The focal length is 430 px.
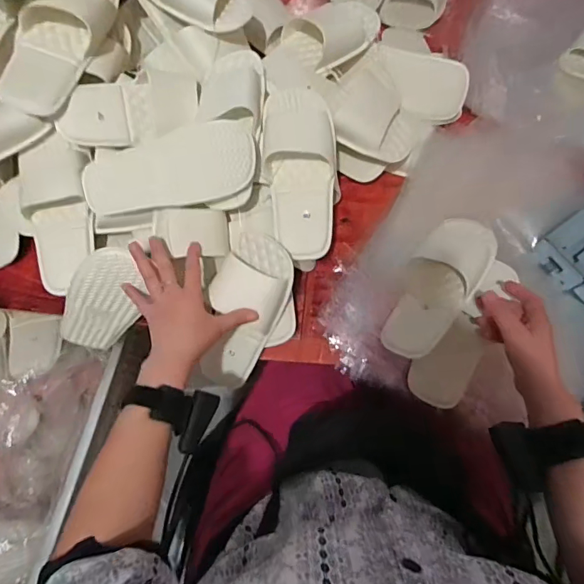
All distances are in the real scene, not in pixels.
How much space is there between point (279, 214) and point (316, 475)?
13.34 inches

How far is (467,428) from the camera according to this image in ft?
1.944

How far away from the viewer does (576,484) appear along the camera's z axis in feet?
1.479

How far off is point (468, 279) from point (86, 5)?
631mm

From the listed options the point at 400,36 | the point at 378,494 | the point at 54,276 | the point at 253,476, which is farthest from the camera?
the point at 400,36

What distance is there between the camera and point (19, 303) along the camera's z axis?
65.4 centimetres

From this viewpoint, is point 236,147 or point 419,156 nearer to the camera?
point 236,147

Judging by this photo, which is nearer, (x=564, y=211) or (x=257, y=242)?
(x=257, y=242)

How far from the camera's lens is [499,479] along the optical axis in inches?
21.93

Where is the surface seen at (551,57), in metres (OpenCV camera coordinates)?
(0.482, -0.435, 0.802)

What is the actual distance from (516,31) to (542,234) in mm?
397

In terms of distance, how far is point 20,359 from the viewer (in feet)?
2.332

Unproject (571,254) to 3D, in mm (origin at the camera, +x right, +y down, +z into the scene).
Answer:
(416, -55, 642)

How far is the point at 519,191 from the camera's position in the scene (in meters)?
0.724

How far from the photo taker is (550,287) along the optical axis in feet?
2.254

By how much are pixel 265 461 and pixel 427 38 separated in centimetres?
80.6

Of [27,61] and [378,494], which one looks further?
[27,61]

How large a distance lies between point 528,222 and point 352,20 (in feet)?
1.409

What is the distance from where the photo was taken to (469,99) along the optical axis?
0.736m

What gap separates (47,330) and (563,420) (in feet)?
2.496

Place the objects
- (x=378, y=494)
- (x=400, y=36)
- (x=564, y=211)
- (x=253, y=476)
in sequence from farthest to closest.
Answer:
(x=400, y=36) → (x=564, y=211) → (x=253, y=476) → (x=378, y=494)

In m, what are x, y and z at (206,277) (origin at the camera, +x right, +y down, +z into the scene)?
(-0.125, -0.021, 0.630)

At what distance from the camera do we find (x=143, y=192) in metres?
0.576
